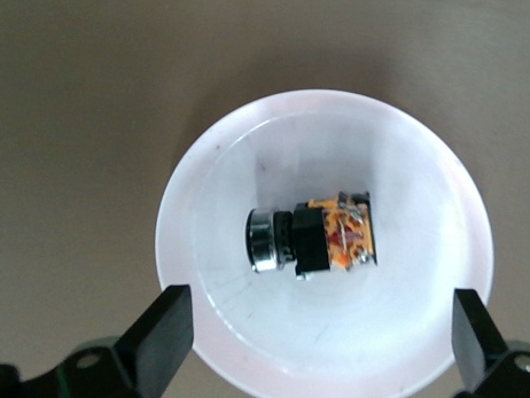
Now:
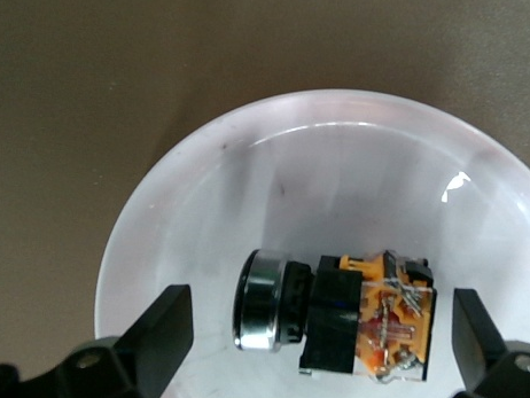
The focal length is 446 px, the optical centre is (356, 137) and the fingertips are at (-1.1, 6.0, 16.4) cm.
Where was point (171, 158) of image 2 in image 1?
[184, 163]
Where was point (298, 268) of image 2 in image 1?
[283, 214]
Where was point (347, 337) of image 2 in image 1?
[321, 247]
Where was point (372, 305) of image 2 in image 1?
[332, 224]
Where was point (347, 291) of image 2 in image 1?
[314, 219]
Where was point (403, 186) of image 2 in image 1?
[342, 147]
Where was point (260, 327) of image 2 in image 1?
[266, 255]
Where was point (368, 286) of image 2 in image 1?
[327, 212]
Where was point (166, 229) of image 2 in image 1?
[192, 213]
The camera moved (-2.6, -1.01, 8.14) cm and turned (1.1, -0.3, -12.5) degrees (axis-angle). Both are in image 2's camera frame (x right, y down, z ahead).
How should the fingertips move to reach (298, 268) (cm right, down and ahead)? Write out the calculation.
In image 1: (283, 214)
Lens distortion: small
Corrected for the turn = (283, 214) rotated by (-1.1, 0.3, 12.5) degrees = (269, 205)
Disparity in y = 205 - 268 = -63 px
Pixels from centre = 205 - 137 = 68 px
Depth = (focal length * move down - pixels from centre * move ahead) / disparity = (446 * (-1.01) - 68 * 8.14) / (-63) = (-450.46 - 553.52) / (-63) = -1003.98 / (-63) = 15.9 cm
Right of the camera = (x - centre x) * depth / focal length = (298 - 356) * 15.9 / 446 = -2.1 cm
Down from the camera = (y - centre y) * depth / focal length = (268 - 137) * 15.9 / 446 = 4.7 cm
Offset = (right, down, depth) - fingertips = (-2.1, 4.7, 15.9) - (-1.1, 6.0, 16.4) = (-1.0, -1.3, -0.5) cm
Is that point where the fingertips would close? maybe
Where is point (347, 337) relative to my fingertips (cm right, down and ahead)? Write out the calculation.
In image 1: (321, 247)
Lens distortion: small
Corrected for the turn = (321, 247) rotated by (-1.1, 0.3, 12.5) degrees = (299, 246)
Disparity in y = 246 - 337 = -91 px
Pixels from centre = 246 - 137 = 109 px
Depth = (focal length * move down - pixels from centre * move ahead) / disparity = (446 * (-1.01) - 109 * 8.14) / (-91) = (-450.46 - 887.26) / (-91) = -1337.72 / (-91) = 14.7 cm
Right of the camera = (x - centre x) * depth / focal length = (347 - 356) * 14.7 / 446 = -0.3 cm
Down from the camera = (y - centre y) * depth / focal length = (337 - 137) * 14.7 / 446 = 6.6 cm
Offset = (right, down, depth) - fingertips = (-0.3, 6.6, 14.7) - (-1.1, 6.0, 16.4) = (0.8, 0.6, -1.7) cm
Is that point where the fingertips would close? yes
